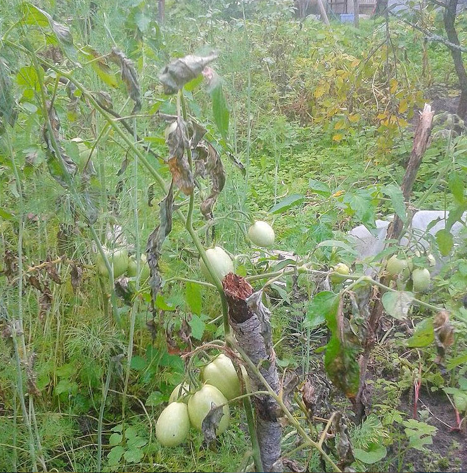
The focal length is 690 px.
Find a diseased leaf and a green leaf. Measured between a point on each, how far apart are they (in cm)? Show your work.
Diseased leaf: pixel (158, 242), depth: about 87.5 cm
Green leaf: pixel (219, 107), depth: about 81.1 cm
Offset in the image plane: about 17.8 cm
Depth offset = 87.5 - 81.1 = 6.4 cm
Straight-line distance = sqrt(offset in the image plane^2 + depth offset^2) = sqrt(17.8^2 + 6.4^2) = 18.9 cm
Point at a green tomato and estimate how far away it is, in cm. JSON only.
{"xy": [204, 407], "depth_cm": 91.5}
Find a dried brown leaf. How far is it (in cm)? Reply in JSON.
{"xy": [183, 71], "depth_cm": 76.0}
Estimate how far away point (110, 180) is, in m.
1.323
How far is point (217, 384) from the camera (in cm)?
95.1
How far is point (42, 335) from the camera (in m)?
1.346
